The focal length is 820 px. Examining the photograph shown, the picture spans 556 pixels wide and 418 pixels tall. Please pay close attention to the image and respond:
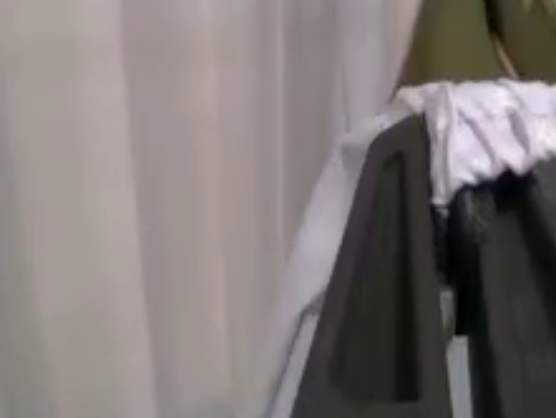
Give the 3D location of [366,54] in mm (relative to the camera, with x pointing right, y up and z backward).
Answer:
(135, 233, -1214)

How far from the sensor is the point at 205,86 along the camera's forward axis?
1.17m

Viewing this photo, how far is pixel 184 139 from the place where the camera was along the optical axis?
3.903ft

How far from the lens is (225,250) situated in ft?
4.26

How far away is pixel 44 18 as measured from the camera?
1052 mm

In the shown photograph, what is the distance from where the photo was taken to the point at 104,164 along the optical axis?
1160mm

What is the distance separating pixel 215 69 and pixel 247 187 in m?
0.19

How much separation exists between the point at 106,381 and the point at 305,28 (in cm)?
61.7

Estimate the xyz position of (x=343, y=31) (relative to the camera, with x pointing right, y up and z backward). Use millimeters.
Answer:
(99, 261, -1189)

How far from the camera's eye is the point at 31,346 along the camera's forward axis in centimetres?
121.1

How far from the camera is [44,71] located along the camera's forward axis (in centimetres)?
108.0

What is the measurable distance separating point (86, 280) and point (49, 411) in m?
0.21

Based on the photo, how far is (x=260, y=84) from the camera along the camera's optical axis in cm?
119.3

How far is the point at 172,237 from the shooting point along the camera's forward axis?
1.25 metres

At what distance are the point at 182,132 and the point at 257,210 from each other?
17.7cm

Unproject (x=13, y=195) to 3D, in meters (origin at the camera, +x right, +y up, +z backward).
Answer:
(-0.345, 0.020, -1.126)

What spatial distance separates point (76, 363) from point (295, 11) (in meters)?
0.62
